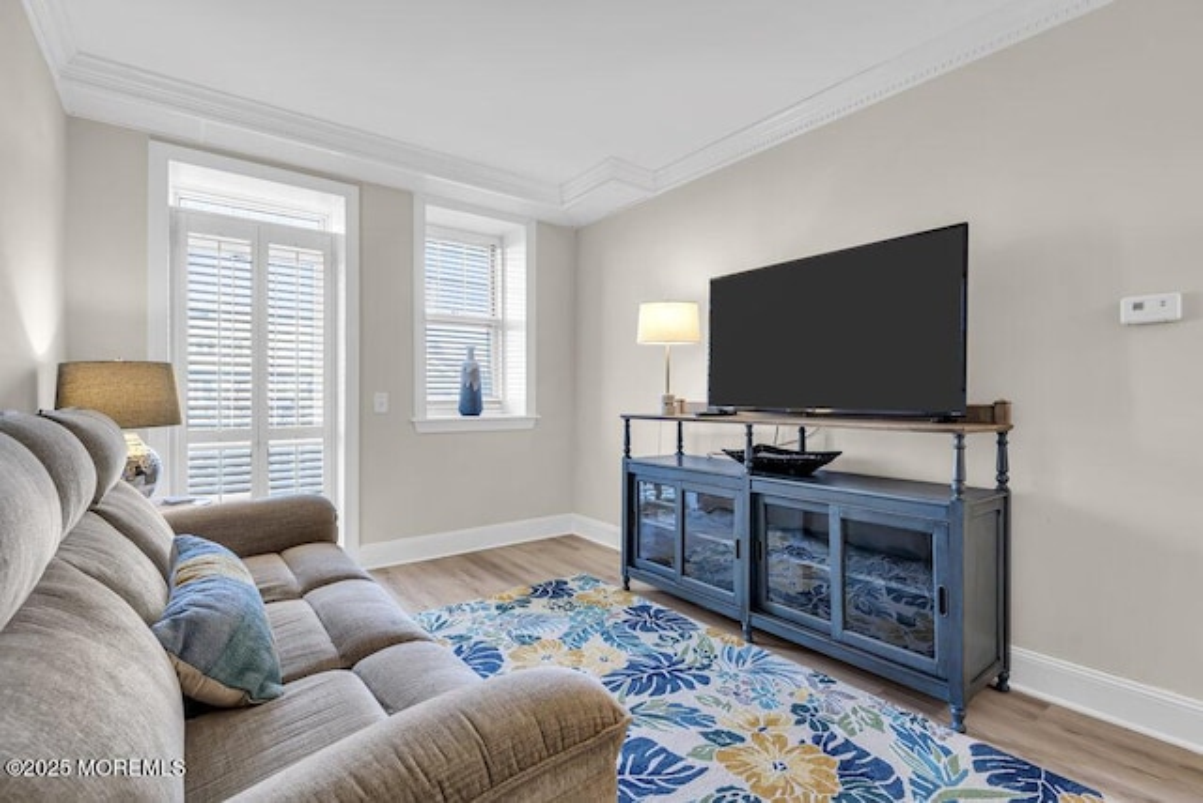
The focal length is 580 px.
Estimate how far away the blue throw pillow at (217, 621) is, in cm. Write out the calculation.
Endpoints: (185, 534), (234, 707)
Physical size: about 35.9 cm
Size in the image = sqrt((234 - 185)^2 + (707 - 534)^2) = 180 px
Depth = focal length * physical size / size in the image = 580 * 35.9 / 180 = 115.7 cm
